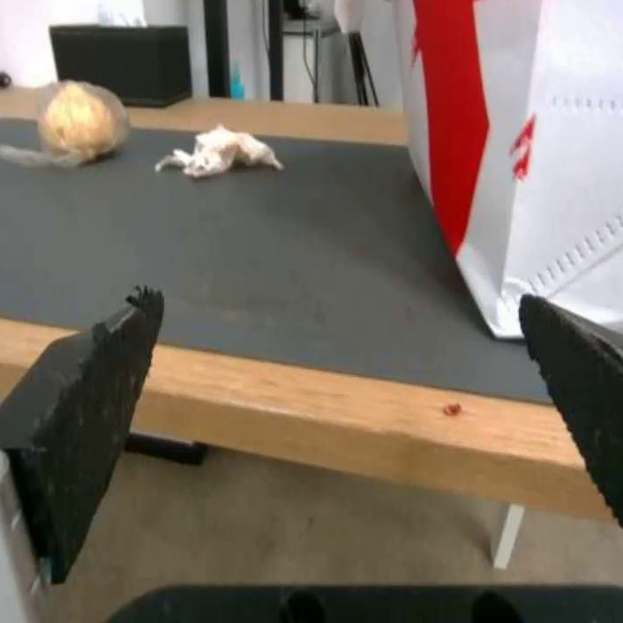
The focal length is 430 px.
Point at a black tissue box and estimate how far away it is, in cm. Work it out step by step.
Location: (140, 63)
Endpoints: (56, 64), (190, 67)
Span in the image = sqrt((190 - 56)**2 + (67 - 64)**2) = 134 px
Actual span ~ 22.9 cm
Distance from the camera = focal length * actual span / span in the image = 430 * 22.9 / 134 = 73.5 cm
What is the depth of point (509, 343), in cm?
25.6
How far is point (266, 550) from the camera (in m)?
1.015
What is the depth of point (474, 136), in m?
0.240
